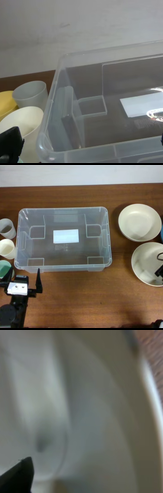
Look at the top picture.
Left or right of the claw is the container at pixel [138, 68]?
Right.
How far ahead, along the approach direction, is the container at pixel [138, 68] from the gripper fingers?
28.0 cm.
